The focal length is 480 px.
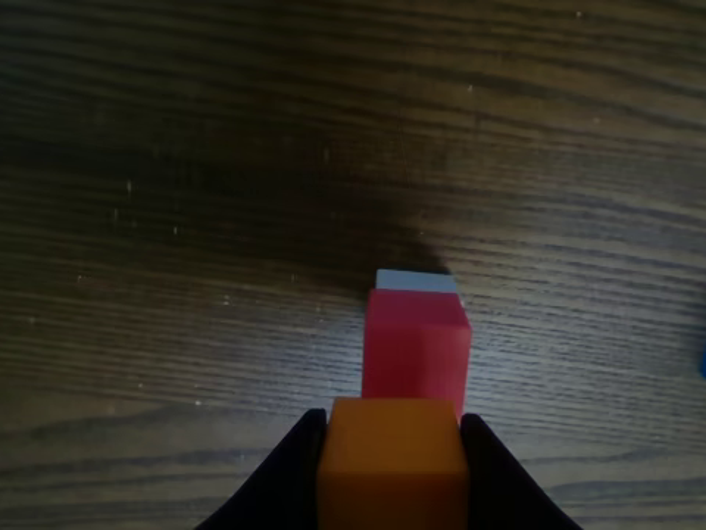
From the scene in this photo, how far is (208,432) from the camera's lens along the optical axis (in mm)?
185

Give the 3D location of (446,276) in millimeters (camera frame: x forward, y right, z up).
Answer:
(162, 32, -4)

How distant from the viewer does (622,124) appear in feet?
0.478

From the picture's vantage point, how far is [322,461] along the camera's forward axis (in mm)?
83

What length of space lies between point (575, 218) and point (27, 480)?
230 mm

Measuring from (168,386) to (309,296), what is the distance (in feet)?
0.211

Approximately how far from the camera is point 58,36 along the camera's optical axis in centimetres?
15.2

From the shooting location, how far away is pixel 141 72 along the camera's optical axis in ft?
0.502

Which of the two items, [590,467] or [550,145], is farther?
[590,467]

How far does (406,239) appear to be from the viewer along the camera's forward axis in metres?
0.160

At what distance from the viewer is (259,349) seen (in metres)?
0.175

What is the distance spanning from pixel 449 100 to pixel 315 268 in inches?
2.77

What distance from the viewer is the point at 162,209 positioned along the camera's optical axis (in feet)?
0.538

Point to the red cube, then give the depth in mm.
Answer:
(419,346), 116 mm

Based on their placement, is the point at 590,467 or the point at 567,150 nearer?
the point at 567,150

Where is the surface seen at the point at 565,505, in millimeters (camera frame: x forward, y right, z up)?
(184, 85, -97)

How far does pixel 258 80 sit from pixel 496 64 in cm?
7.4

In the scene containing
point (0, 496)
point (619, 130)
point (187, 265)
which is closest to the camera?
point (619, 130)
